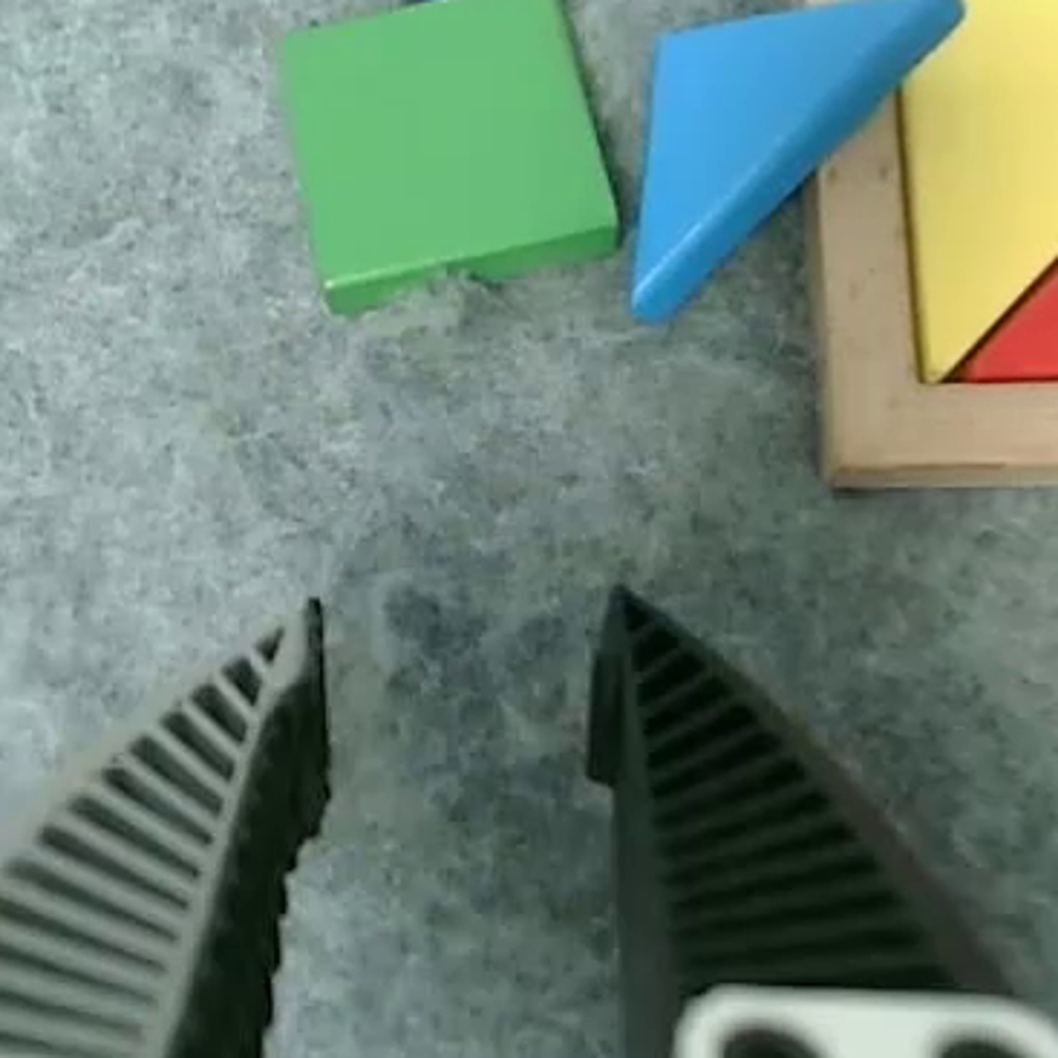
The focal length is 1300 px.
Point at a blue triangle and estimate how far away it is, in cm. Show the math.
Location: (756, 116)
Opposite edges: (675, 32), (812, 169)
Size in pixels = √((812 − 675)² + (169 − 32)²) = 194 px
Physical size ≈ 2.4 cm
Depth = focal length × physical size / size in pixels = 1300 × 2.4 / 194 = 16.1 cm
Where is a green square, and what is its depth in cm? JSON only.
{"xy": [442, 136], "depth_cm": 15.4}
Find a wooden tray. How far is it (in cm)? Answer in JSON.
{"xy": [863, 330], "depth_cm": 14.6}
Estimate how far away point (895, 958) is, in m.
0.085
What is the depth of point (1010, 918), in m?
0.140
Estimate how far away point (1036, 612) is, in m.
0.147
